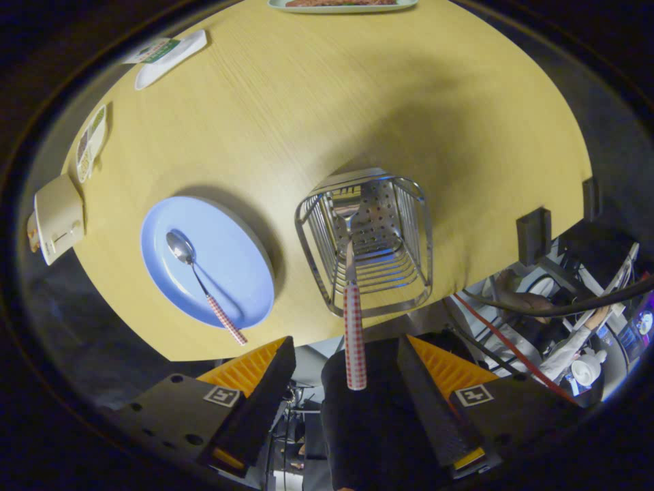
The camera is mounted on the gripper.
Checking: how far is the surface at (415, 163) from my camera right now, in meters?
~0.192m
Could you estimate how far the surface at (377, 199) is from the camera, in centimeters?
~20.5cm
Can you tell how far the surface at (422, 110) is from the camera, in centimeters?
~16.6cm
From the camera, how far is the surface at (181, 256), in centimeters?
~24.8cm
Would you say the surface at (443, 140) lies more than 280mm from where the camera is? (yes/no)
no
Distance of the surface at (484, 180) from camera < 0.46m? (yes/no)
yes
